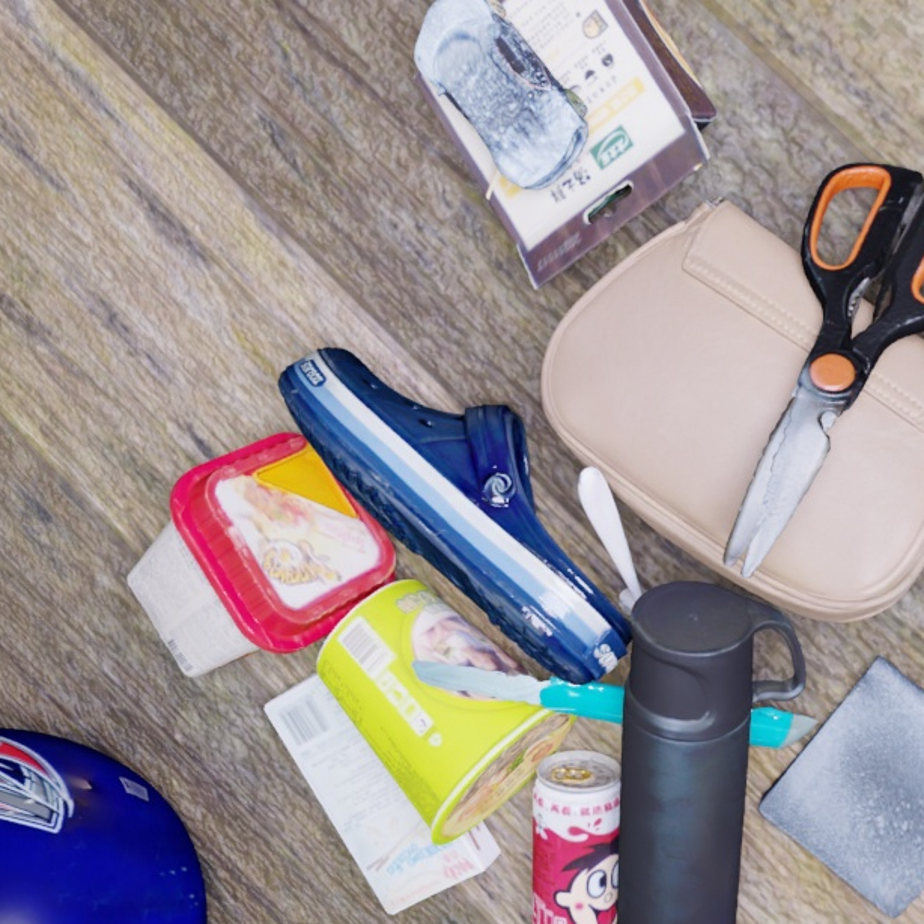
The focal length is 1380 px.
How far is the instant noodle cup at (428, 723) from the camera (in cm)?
78.5
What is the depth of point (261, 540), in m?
0.749
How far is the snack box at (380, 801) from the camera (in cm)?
86.2
